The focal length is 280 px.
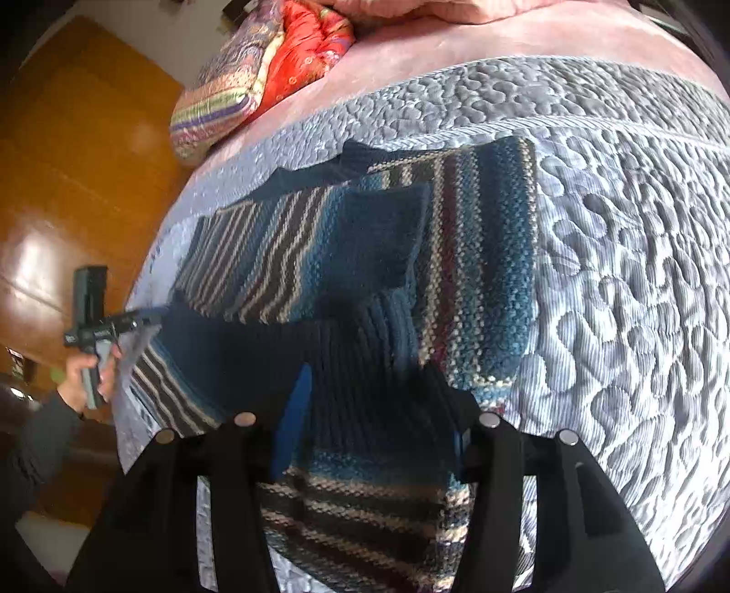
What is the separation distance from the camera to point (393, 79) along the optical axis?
1.064ft

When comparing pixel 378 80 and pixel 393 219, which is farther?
pixel 378 80

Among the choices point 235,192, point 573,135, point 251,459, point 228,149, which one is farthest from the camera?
point 228,149

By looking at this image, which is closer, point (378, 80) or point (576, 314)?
point (576, 314)

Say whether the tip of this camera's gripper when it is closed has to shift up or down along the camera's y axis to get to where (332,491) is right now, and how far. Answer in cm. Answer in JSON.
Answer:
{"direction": "down", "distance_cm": 7.7}

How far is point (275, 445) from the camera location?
0.239 ft

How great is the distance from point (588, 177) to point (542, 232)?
6.4 centimetres

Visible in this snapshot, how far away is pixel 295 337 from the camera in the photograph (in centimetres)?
20.1

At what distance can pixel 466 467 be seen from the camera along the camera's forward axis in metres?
0.067

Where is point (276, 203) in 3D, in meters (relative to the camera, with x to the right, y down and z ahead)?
(-0.096, -0.104, 0.288)

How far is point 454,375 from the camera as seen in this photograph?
136mm

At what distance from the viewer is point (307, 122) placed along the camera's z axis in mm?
402

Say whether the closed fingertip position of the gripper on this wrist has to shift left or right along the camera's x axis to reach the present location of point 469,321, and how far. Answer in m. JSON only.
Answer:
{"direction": "right", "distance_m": 0.055}

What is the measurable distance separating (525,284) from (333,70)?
65.2 cm

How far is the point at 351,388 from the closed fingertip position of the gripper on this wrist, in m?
0.034

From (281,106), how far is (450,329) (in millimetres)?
675

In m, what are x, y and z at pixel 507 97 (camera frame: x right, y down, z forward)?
(0.140, -0.196, 0.196)

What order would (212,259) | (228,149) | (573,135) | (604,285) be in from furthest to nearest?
(228,149) > (212,259) > (573,135) > (604,285)

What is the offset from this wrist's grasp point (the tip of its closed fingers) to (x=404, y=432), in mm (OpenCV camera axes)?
(20, 32, 4)

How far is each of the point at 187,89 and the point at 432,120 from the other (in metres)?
0.828

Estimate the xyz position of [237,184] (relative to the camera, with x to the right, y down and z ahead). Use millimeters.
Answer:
(-230, -207, 448)

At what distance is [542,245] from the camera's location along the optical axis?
0.148 metres

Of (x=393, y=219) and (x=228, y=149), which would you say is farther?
(x=228, y=149)

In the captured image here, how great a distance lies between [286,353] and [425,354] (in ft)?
0.345

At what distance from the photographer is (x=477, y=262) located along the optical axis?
6.00 inches

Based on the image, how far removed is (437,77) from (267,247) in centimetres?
29.7

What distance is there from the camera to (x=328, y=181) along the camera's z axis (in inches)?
10.38
